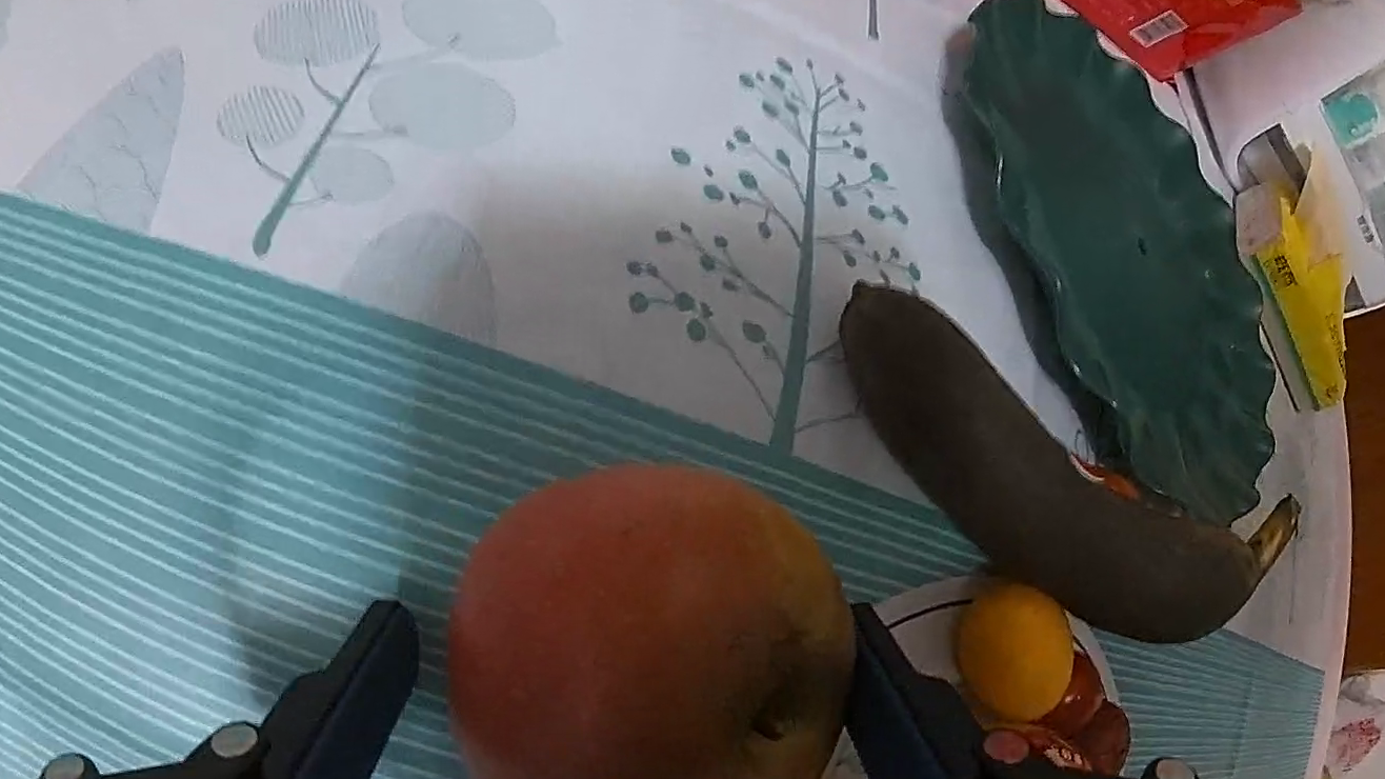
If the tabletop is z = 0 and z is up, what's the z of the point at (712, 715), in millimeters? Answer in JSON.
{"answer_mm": 58}
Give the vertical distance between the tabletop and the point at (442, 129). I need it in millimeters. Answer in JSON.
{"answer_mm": 0}
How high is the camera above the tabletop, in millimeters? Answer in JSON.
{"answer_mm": 133}
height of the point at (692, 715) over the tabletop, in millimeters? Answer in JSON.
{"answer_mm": 58}
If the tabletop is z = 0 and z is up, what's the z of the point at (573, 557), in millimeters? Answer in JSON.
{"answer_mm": 50}
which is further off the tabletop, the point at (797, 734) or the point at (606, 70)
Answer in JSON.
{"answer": "point at (797, 734)"}
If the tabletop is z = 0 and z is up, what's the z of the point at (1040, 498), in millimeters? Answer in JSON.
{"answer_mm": 34}
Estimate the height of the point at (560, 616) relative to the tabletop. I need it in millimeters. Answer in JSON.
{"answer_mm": 52}
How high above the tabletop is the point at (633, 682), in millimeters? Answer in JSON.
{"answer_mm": 57}
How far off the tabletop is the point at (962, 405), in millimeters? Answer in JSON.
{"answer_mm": 28}
